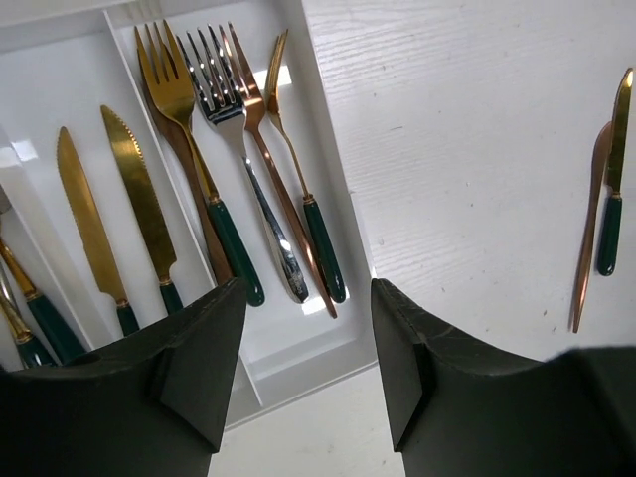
If the items were numbered upward starting from the bottom of the picture, which of the gold fork at (166, 81) or the utensil at (93, 236) gets the smaller number?
The utensil.

Sweeping your eyes across from the left edge, would the white tray at (67, 65) be seen before or after the midpoint?
Before.

If I widen the canvas only on the side opposite where the utensil at (93, 236) lies relative to the gripper, do I extend the right or left edge?
Right.

Which of the utensil at (93, 236) or the gold fork at (166, 81) would a wiper moving downward from the image's top border reach sooner?
The gold fork.

